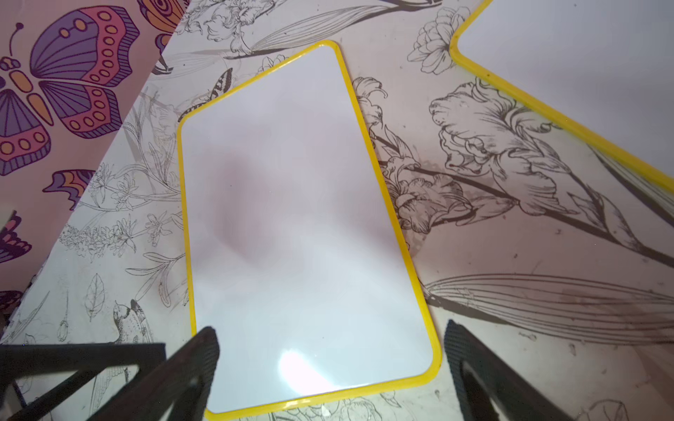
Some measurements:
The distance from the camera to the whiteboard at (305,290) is 20.6 cm.
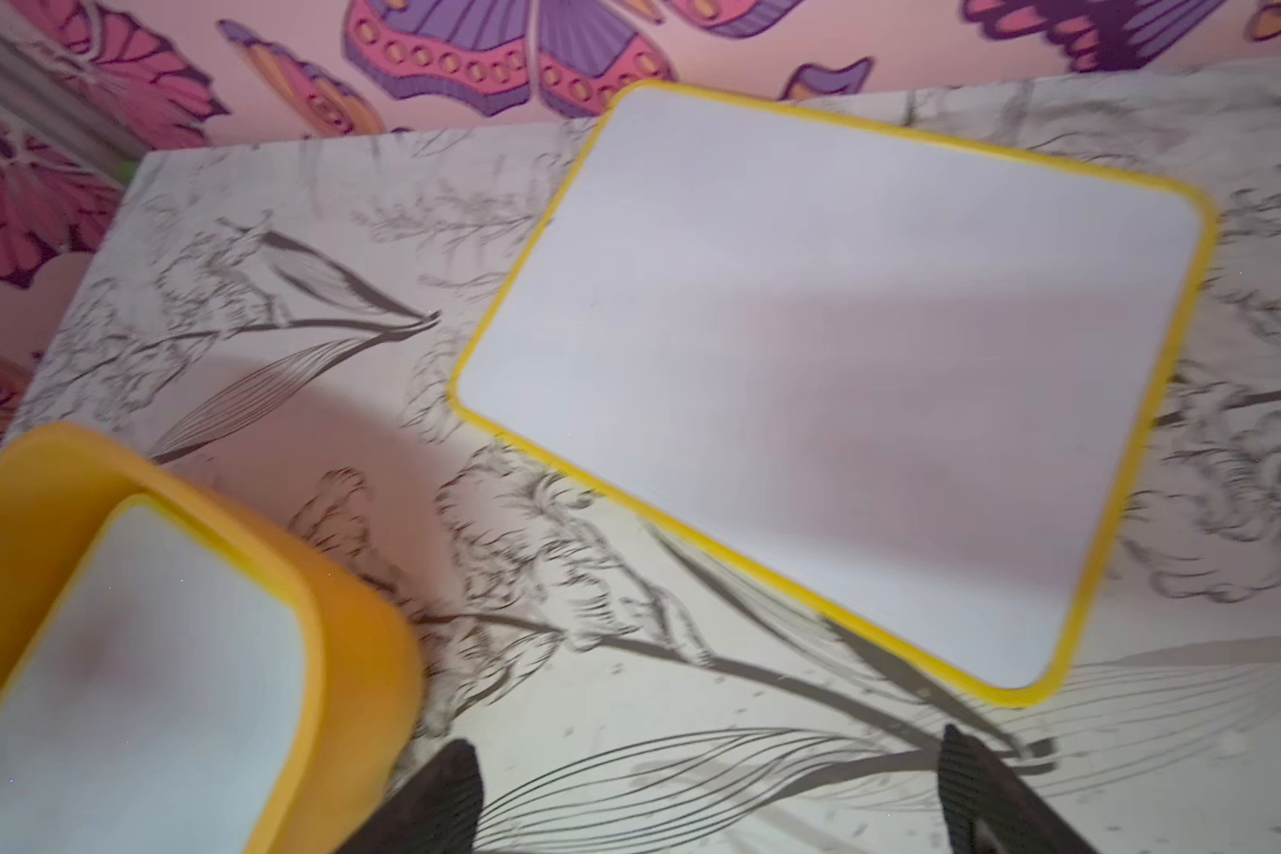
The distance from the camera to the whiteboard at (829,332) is 24.5 cm.
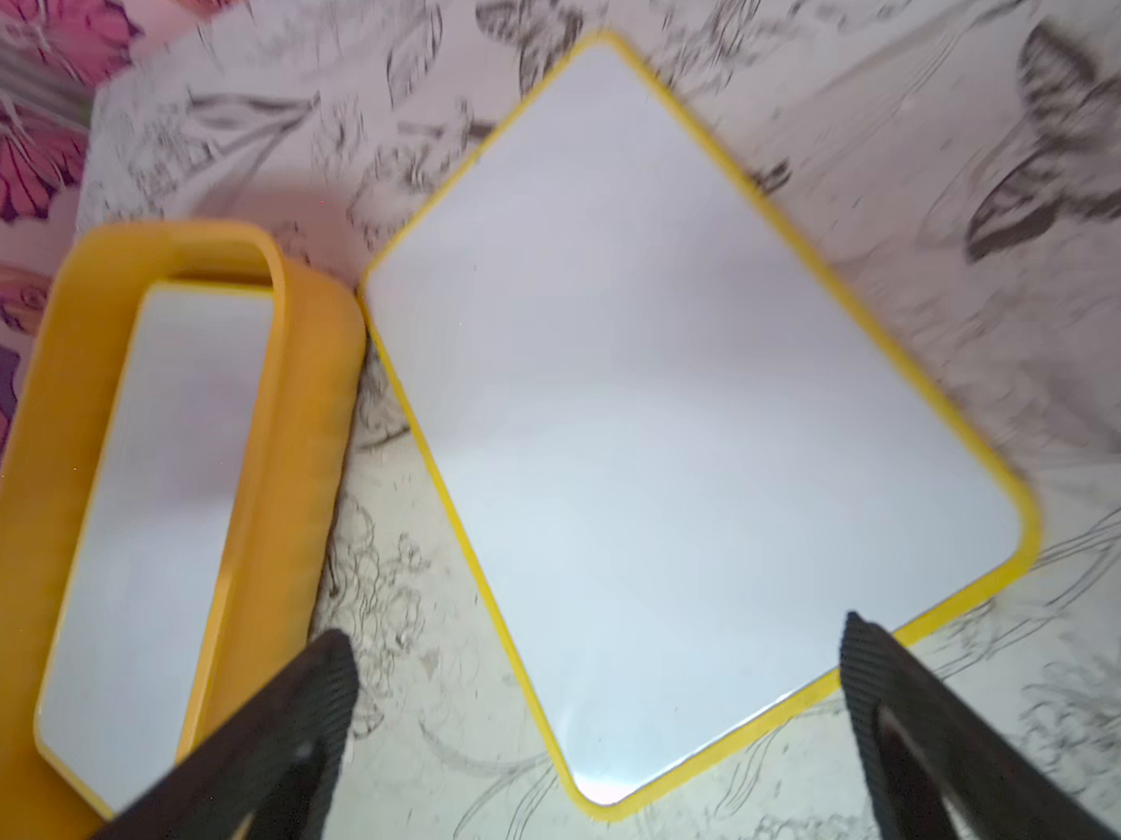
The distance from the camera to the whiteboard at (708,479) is 23.1 cm.
